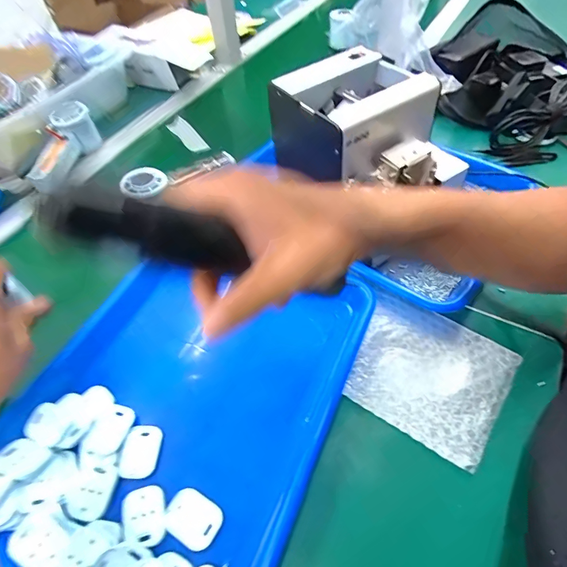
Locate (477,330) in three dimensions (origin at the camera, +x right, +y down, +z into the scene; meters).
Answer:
(0.186, 0.046, 0.358)

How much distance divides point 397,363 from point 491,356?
84 millimetres

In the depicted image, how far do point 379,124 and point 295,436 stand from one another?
285mm

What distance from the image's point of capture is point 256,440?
0.309 meters

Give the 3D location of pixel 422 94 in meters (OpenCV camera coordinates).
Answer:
(0.132, -0.179, 0.354)

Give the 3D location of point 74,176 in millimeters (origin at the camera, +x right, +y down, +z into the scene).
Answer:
(-332, -170, 594)

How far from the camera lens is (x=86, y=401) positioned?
330 mm

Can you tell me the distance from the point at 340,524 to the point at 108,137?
0.633 m

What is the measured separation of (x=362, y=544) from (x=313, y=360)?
5.52 inches

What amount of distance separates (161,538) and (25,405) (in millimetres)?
163

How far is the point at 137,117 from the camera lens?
0.641m

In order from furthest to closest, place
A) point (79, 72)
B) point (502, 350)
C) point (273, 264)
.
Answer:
point (79, 72) > point (502, 350) > point (273, 264)

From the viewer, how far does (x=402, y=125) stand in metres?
0.361

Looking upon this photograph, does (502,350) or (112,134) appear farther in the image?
(112,134)

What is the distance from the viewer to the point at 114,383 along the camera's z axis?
33.7 cm

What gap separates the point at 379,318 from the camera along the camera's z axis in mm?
367

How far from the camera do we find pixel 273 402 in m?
0.324

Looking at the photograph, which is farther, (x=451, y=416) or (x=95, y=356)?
(x=95, y=356)

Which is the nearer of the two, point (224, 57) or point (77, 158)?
point (77, 158)

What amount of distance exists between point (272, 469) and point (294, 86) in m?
0.372

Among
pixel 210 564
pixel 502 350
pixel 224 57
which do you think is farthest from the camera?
pixel 224 57

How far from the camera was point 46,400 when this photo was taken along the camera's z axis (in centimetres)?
32.6

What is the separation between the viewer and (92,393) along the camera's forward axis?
0.334m
